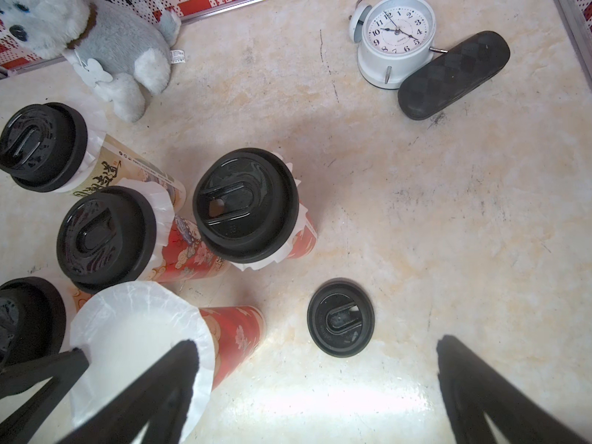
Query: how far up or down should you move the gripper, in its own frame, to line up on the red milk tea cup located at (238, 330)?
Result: Go 5.2 inches down.
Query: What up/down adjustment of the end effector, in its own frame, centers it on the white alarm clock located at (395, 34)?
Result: It's 5.9 inches up.
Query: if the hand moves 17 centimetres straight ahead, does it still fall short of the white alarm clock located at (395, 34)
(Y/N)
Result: Y
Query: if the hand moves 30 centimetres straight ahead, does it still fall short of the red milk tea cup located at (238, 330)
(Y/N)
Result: N
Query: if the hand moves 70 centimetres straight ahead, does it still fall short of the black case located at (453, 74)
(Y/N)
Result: N
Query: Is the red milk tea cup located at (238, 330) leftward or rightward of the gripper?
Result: I'd say left.
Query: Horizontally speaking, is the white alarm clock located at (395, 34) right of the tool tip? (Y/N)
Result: Y
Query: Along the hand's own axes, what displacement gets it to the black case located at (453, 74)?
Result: Shift 7.5 inches to the right, 4.0 inches up and 13.2 inches forward.
